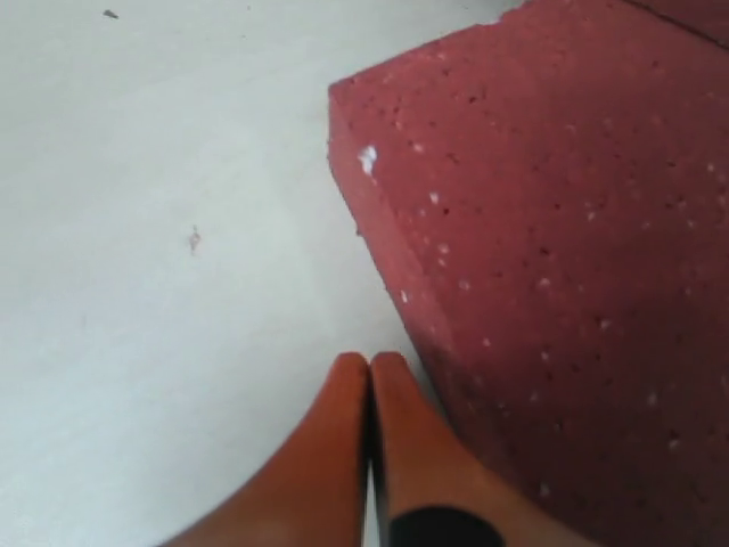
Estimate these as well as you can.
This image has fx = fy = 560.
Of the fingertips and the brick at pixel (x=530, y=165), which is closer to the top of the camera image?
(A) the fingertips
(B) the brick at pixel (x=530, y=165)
B
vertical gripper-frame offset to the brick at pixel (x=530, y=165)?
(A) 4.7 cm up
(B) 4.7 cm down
A
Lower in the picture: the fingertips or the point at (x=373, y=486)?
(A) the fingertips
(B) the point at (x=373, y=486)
B
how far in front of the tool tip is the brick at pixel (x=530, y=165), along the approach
1.4 cm
